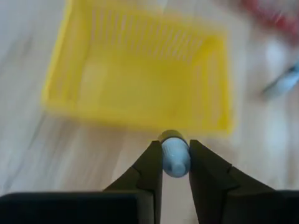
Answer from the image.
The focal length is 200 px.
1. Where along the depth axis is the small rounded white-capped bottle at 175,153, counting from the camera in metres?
~0.091 m
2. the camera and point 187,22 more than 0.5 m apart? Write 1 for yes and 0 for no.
0
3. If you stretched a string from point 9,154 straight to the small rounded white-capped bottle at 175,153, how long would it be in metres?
~0.158 m
